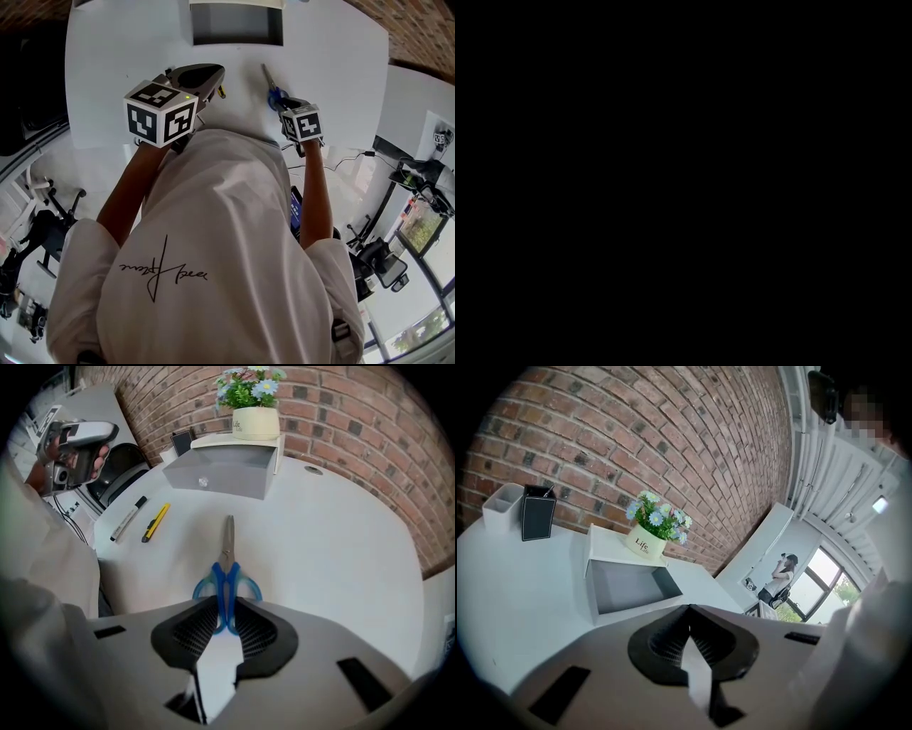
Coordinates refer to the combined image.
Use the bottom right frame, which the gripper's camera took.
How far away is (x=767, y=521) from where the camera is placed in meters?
1.117

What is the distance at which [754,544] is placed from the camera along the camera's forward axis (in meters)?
1.169

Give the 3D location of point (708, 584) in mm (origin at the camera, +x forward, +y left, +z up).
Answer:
(668, -148, -224)

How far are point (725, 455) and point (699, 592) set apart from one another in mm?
715

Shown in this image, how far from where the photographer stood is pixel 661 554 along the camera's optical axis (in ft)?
1.296

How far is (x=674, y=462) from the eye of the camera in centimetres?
34.5

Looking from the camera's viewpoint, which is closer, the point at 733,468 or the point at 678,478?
the point at 678,478

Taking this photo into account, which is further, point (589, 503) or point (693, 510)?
point (693, 510)

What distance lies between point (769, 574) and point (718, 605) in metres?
1.564

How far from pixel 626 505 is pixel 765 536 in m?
1.407

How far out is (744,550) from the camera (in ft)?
4.035

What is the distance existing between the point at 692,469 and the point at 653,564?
0.420m

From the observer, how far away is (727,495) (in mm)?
619

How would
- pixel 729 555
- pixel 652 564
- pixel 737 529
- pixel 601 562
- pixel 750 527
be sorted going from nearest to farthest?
pixel 601 562, pixel 652 564, pixel 737 529, pixel 750 527, pixel 729 555

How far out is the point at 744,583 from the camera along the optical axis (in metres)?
1.388

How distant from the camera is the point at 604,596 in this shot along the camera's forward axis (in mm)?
197

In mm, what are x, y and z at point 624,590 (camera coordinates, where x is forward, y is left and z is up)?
(251, 159, -106)
